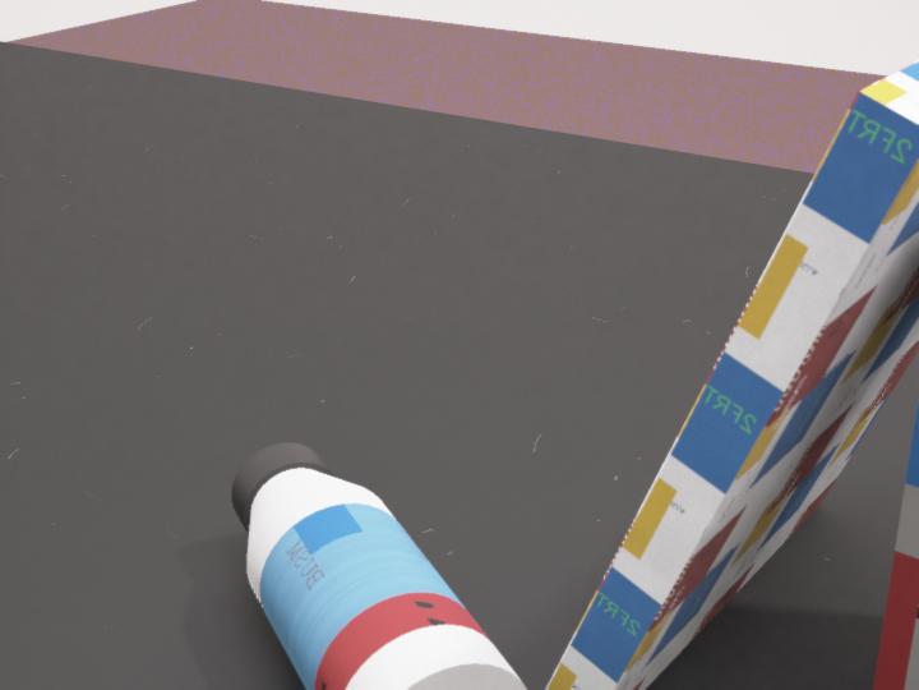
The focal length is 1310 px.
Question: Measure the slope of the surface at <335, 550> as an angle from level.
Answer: 17°.

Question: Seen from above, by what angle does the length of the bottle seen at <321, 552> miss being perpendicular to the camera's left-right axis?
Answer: 25°.

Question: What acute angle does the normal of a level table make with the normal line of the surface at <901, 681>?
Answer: 90°.

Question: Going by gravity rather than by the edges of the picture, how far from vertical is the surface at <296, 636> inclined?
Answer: 15°.

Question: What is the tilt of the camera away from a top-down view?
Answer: 65°.

